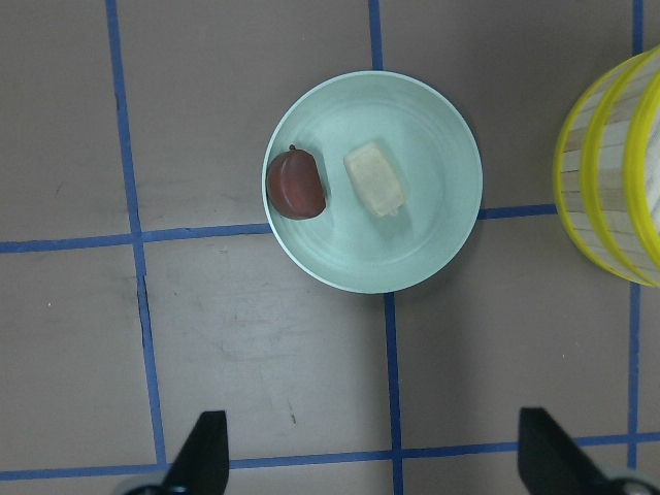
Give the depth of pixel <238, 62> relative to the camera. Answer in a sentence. Pixel <238, 62> sits 0.443 m from the camera.
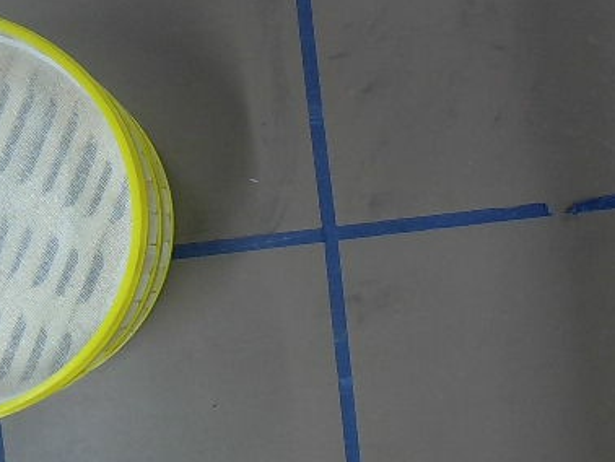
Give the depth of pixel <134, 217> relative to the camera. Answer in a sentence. Pixel <134, 217> sits 0.386 m from the camera.
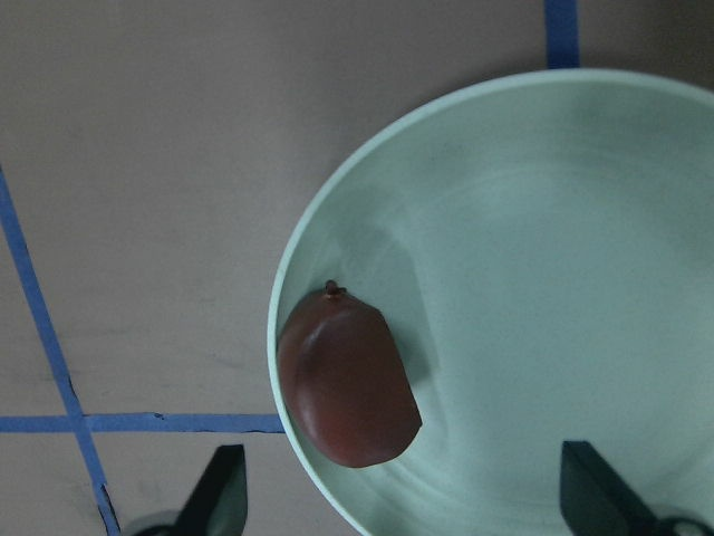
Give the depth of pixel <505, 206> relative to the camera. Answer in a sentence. Pixel <505, 206> sits 0.180 m from the camera.
